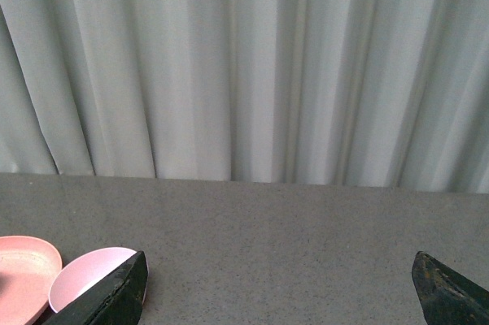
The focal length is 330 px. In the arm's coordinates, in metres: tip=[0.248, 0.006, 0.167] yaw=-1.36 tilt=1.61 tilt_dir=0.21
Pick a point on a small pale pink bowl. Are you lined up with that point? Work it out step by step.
Small pale pink bowl: at (92, 267)
Going straight down, the gripper lands: below the picture
Error right in the picture ~ -0.234 m
Error up in the picture ~ 0.275 m
Picture right, in the arm's axes = (cos(yaw), sin(yaw)) = (cos(-1.36), sin(-1.36)) = (0.209, -0.978)
Picture up, in the arm's axes = (-sin(yaw), cos(yaw)) = (0.978, 0.209)
Move = error right * picture right + error up * picture up = -0.234 * (0.209, -0.978) + 0.275 * (0.978, 0.209) = (0.220, 0.286) m
Target = tip + move = (0.248, 0.006) + (0.220, 0.286) = (0.468, 0.292) m
Distance to move = sqrt(0.220**2 + 0.286**2) = 0.361 m
Lined up (within 0.02 m)? 0.361 >= 0.02, so no
